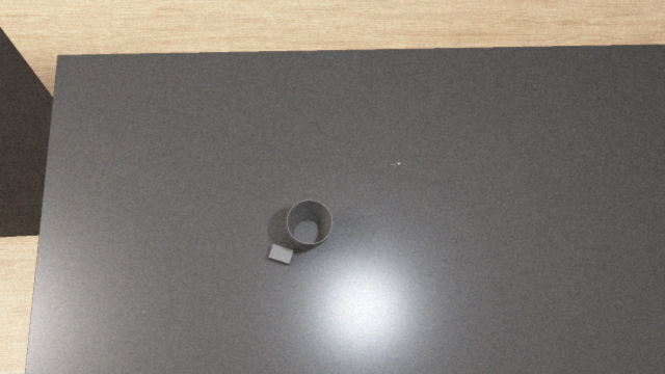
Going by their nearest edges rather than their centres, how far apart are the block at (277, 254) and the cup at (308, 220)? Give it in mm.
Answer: 14
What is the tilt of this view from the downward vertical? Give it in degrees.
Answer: 21
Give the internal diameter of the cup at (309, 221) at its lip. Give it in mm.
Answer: 87
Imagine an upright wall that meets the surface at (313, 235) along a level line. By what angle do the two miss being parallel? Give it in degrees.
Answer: 90
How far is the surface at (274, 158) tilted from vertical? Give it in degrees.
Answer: 90
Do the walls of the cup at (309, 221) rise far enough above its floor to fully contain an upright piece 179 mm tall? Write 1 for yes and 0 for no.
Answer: 0
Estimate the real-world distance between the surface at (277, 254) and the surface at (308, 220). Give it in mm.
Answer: 98
